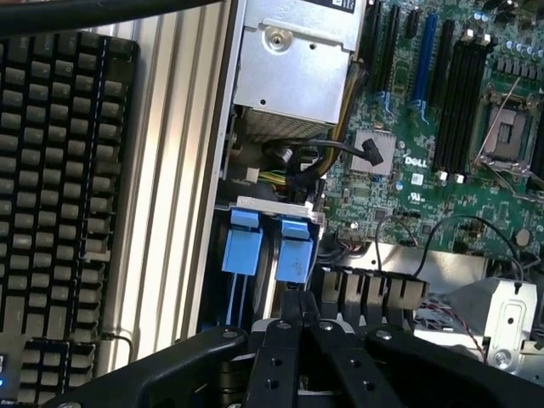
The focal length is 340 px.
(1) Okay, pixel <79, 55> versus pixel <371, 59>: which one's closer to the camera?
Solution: I'd say pixel <79, 55>.
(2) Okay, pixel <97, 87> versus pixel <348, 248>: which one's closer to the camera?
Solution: I'd say pixel <97, 87>.
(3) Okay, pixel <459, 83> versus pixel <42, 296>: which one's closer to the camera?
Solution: I'd say pixel <42, 296>.
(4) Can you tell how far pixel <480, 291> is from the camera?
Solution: Approximately 12.4 inches.
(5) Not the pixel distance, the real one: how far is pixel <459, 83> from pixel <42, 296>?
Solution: They're about 18.6 inches apart.
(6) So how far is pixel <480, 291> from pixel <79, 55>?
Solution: Just about 16.8 inches.
